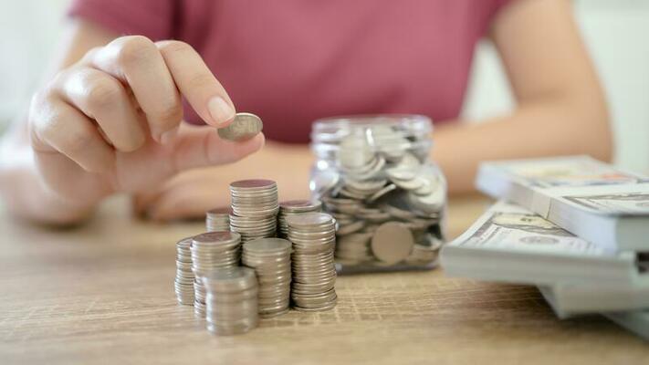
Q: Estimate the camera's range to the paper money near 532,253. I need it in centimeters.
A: Around 41.9 cm.
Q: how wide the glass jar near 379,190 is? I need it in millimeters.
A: Best guess: 70 mm.
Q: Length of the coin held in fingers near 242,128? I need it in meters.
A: Probably 0.024 m.
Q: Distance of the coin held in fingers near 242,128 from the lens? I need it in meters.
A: Depth: 0.495 m.
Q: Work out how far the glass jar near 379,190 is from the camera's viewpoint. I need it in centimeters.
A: Somewhere near 51.1 cm.
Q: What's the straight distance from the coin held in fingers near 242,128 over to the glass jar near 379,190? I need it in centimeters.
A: ~8.6 cm
